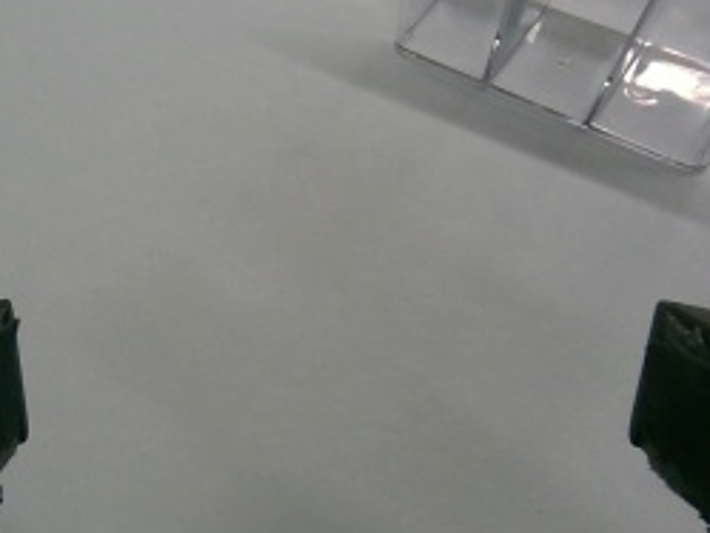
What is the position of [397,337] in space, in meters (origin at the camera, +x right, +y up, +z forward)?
(0.013, -0.023, 0.202)

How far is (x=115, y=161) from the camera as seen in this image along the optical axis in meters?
0.234

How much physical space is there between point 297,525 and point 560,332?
10.2 centimetres

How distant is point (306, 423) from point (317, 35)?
0.172 m

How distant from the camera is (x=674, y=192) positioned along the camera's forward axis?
23.7cm

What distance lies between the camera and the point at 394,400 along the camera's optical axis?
0.191 m

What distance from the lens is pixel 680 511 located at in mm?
181

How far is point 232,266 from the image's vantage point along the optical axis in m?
0.212

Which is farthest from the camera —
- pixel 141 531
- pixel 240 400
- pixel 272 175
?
pixel 272 175

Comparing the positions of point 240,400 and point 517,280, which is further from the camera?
point 517,280

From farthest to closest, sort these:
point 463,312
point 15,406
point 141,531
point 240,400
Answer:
point 463,312
point 240,400
point 141,531
point 15,406

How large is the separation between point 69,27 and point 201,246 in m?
0.141

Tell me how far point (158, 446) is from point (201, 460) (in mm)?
14

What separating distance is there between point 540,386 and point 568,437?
0.017 metres

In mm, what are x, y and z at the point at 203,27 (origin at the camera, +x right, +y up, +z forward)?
(-68, 107, 275)

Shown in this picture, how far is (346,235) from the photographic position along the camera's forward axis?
221 millimetres

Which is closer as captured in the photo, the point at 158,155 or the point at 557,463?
the point at 557,463

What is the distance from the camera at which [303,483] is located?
0.177 meters

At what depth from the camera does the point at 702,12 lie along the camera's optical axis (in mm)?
198

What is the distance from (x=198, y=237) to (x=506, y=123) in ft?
0.413

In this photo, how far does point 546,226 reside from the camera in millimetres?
227

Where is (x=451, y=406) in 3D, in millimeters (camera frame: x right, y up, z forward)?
(28, -42, 191)

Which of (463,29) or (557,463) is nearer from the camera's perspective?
(557,463)
